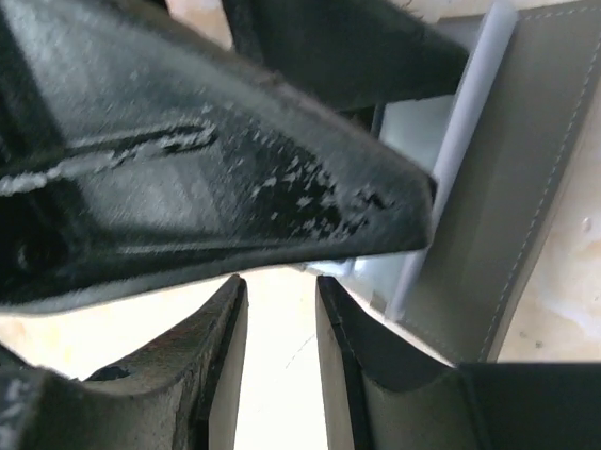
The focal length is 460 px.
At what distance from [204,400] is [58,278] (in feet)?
0.120

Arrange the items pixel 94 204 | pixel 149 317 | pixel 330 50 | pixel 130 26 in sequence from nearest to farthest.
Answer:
pixel 130 26, pixel 94 204, pixel 330 50, pixel 149 317

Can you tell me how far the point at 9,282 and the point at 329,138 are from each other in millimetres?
65

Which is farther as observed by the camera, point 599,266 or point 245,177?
point 599,266

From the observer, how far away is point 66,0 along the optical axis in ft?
0.193

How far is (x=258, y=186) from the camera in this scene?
0.070 m

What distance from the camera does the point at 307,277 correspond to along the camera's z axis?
206 millimetres

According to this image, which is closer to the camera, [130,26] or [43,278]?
[130,26]

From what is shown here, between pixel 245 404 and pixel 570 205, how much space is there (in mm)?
174

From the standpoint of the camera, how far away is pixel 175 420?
5.8 centimetres

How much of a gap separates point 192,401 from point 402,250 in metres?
0.039

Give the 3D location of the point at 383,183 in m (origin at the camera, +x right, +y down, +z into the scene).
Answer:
(0.011, -0.006, 0.064)

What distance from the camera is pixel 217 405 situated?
3.60 inches

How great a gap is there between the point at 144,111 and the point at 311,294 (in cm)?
14.7

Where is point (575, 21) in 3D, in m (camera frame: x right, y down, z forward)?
(0.074, -0.055, 0.123)

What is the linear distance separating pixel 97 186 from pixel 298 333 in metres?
0.146

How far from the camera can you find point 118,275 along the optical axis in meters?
0.082

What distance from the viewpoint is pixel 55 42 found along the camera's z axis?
0.067 meters

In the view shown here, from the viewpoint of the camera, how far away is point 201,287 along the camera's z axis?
247mm

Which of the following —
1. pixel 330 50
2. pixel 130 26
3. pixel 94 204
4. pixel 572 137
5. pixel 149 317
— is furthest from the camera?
pixel 149 317

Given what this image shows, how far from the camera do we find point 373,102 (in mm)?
152

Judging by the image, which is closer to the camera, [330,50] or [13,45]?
[13,45]

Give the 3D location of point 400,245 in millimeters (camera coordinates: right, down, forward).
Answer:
(15, 3, 69)
